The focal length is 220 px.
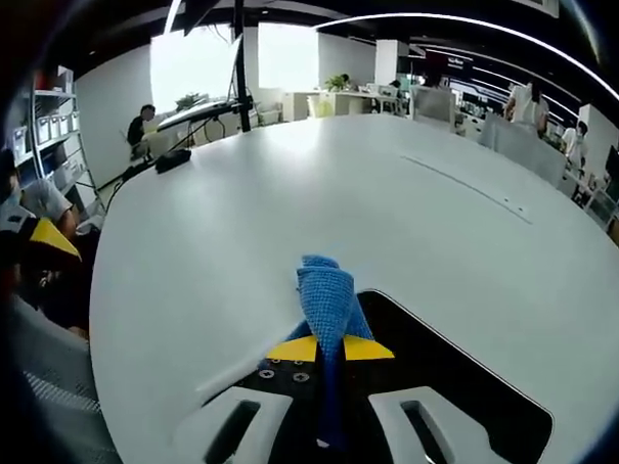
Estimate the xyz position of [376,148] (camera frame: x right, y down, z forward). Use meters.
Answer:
(0.147, -0.188, 0.440)

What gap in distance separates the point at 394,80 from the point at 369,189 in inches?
200.60

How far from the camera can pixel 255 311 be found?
14.8 cm

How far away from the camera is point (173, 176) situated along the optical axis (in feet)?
1.241

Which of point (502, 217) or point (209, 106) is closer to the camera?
point (502, 217)

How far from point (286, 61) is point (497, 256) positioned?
16.958 feet

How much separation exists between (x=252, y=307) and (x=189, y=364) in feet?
0.219

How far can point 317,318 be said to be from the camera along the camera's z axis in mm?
101

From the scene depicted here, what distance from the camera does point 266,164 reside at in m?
0.371

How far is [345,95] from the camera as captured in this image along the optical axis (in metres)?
3.107

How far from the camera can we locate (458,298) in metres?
0.142

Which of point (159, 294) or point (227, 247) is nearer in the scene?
point (159, 294)

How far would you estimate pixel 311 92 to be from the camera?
3.620m

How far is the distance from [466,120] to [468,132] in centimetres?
35.8

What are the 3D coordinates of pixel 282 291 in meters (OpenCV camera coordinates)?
(-0.021, 0.046, 0.162)

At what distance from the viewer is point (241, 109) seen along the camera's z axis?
74.3cm

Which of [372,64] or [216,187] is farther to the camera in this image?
[372,64]
